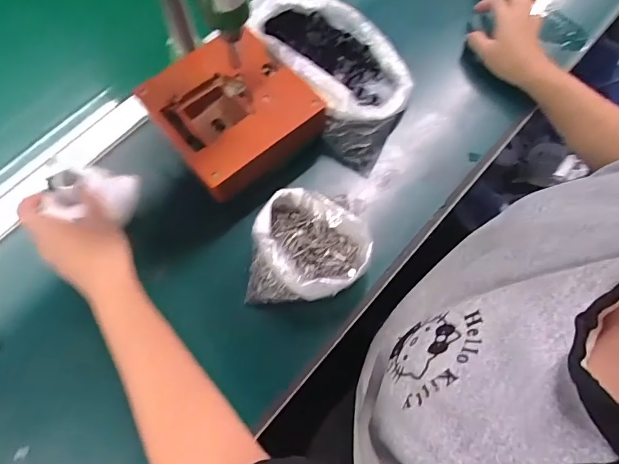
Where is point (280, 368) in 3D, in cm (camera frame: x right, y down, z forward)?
(-3.2, 14.6, 45.7)

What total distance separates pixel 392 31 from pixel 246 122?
0.332 meters

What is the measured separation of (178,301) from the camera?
0.444 m

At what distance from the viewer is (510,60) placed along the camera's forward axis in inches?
19.89

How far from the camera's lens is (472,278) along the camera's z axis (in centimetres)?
36.5

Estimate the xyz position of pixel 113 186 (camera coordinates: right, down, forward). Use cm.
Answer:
(-19.6, -4.6, 42.6)

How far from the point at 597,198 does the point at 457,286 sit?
128 mm

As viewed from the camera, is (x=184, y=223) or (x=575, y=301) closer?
(x=575, y=301)

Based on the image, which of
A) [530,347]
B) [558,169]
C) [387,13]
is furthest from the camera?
[558,169]

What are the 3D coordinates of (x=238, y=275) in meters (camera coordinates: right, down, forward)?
(-0.077, 0.047, 0.460)

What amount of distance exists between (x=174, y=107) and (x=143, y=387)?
28.3cm

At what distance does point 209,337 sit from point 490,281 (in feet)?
0.927

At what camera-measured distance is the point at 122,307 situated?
35.8cm

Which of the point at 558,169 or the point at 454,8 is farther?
the point at 558,169

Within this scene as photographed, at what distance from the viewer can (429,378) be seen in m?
0.283

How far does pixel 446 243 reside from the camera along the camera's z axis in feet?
2.212

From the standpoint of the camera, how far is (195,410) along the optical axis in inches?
13.46

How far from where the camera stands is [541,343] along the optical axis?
0.845 ft

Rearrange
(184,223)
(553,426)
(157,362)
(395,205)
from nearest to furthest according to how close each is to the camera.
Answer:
(553,426), (157,362), (184,223), (395,205)

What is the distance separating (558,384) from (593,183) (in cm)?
16.8

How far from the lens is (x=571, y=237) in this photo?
295 mm

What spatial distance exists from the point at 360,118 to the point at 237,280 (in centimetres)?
22.4

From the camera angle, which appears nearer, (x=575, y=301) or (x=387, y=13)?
(x=575, y=301)
